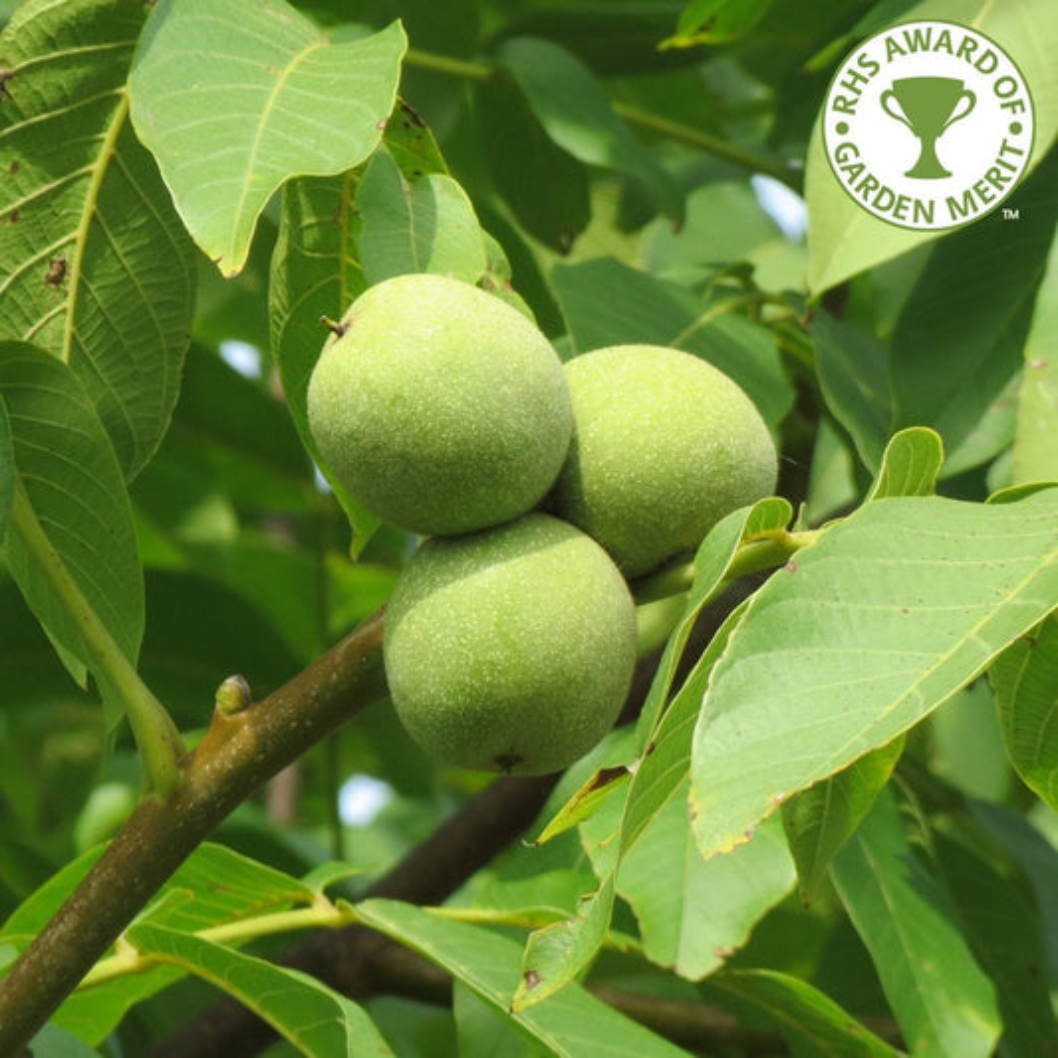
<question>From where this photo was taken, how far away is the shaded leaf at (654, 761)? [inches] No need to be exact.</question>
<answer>17 in.</answer>
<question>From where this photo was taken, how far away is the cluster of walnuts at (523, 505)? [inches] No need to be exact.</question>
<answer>19 in.</answer>
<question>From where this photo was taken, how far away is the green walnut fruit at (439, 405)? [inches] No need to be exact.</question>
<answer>18 in.</answer>
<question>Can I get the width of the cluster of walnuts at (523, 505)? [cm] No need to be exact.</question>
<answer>8 cm.</answer>
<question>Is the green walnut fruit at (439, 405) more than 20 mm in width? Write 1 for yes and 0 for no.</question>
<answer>1</answer>
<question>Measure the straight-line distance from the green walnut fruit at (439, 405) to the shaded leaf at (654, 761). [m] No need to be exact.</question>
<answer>0.08 m.</answer>
